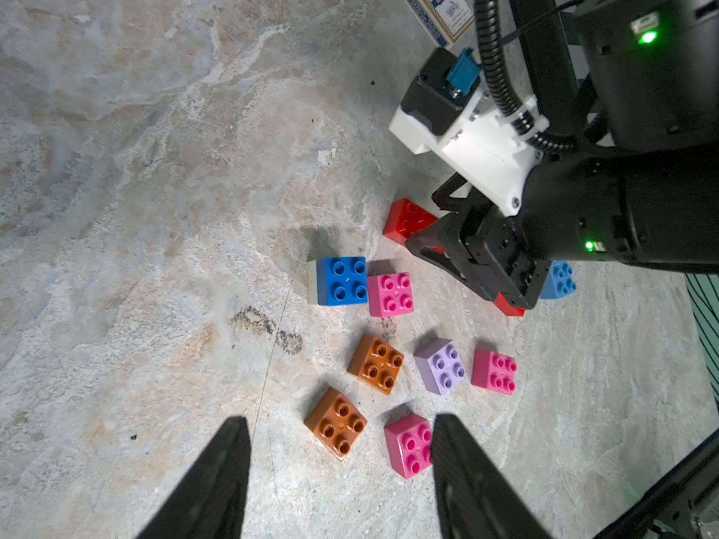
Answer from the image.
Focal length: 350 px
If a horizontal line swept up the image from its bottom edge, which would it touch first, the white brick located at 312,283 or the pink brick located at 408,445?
the pink brick

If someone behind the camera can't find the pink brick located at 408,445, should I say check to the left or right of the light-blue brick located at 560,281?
left

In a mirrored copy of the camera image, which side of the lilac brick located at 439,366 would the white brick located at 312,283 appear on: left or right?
right

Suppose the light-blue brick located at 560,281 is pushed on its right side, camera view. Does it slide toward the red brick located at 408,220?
yes

